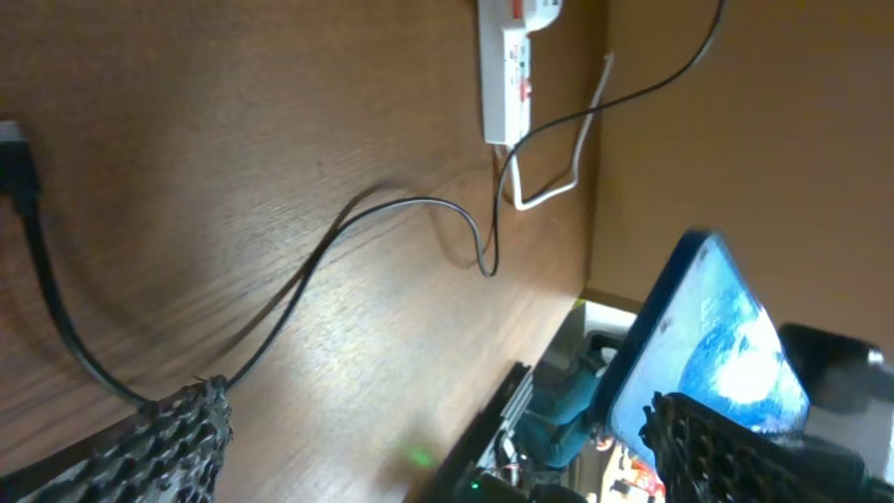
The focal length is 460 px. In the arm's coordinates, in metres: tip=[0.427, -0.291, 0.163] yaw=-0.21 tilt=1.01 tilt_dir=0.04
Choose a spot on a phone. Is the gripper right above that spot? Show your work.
Phone: at (700, 351)
Spot straight below the gripper: (94, 275)
Error right in the picture ≈ 0.101 m
Error up in the picture ≈ -0.016 m
Picture right, in the arm's axes = (cos(yaw), sin(yaw)) = (cos(-0.21), sin(-0.21)) = (0.978, -0.208)
Picture up, in the arm's axes = (-sin(yaw), cos(yaw)) = (0.208, 0.978)
Move = error right · picture right + error up · picture up = 0.101 · (0.978, -0.208) + (-0.016) · (0.208, 0.978) = (0.095, -0.037) m
Goal = tip + move = (0.427, -0.291) + (0.095, -0.037) = (0.522, -0.328) m
Length of the move = √(0.095² + (-0.037)²) = 0.102 m
Lined up (within 0.02 m)? 0.102 ≥ 0.02, so no
